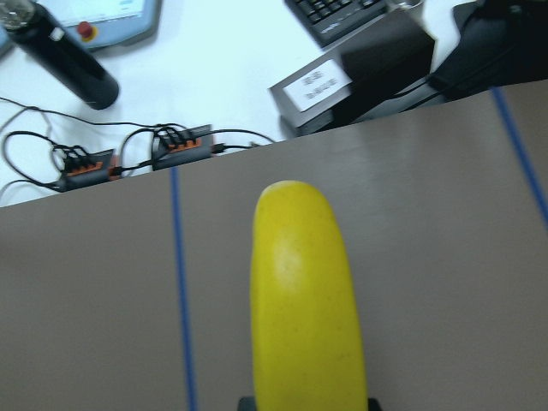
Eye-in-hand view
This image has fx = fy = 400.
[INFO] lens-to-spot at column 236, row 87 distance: 26.0 inches
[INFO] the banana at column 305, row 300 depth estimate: 5.0 inches
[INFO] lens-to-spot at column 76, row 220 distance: 20.0 inches
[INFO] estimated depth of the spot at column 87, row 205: 20.2 inches
